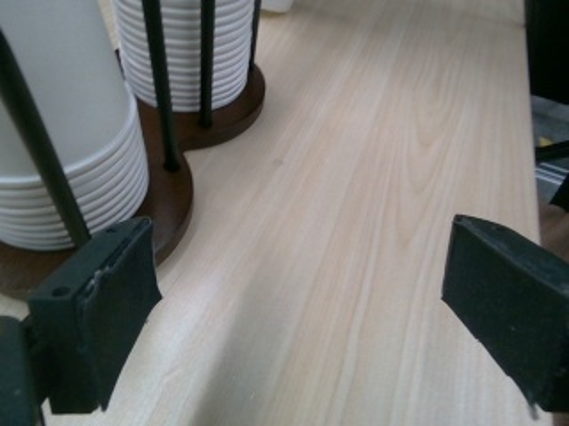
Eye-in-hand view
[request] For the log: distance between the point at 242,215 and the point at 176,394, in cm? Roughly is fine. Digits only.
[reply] 9
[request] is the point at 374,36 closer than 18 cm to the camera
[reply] No
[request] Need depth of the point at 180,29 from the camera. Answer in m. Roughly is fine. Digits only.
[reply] 0.18
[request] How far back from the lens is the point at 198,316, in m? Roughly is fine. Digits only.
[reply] 0.16
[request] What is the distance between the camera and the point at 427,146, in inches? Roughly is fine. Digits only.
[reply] 10
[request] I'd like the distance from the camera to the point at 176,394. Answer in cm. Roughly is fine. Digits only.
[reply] 14
